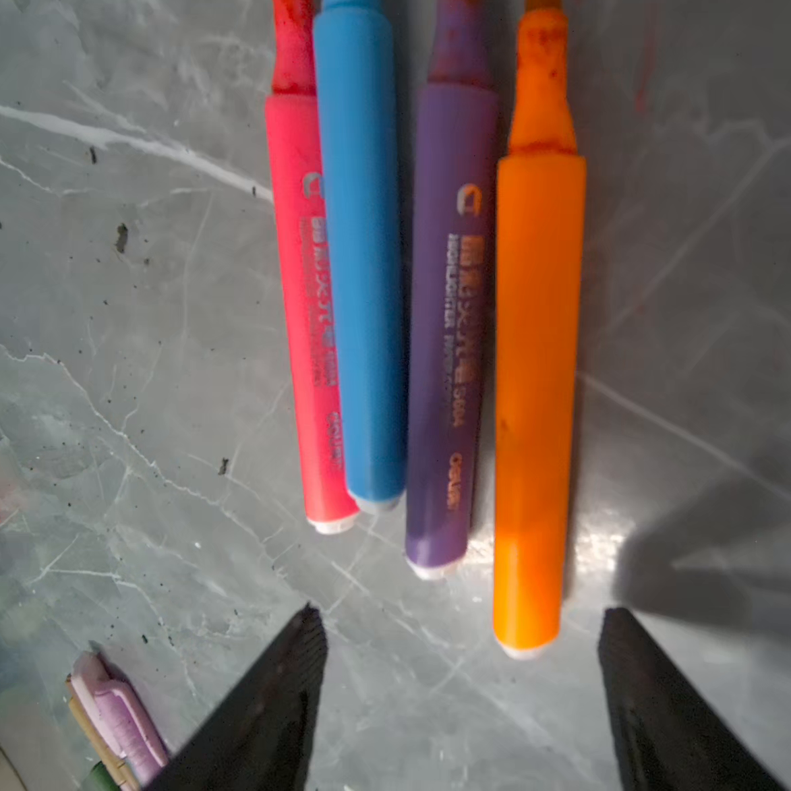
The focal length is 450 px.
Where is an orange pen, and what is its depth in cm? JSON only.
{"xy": [543, 168], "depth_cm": 7.4}
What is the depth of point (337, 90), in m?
0.085
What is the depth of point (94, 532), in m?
0.222
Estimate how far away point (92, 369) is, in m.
0.181
